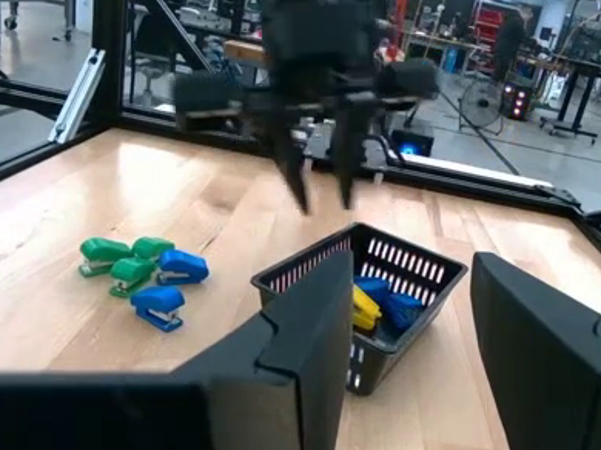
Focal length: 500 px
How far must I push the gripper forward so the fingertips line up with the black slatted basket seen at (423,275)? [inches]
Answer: About 11.3 inches.
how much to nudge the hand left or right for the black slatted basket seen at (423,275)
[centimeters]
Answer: Right: 3.5 centimeters.
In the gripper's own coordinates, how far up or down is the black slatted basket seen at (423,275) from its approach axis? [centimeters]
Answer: Down: 16.7 centimeters.
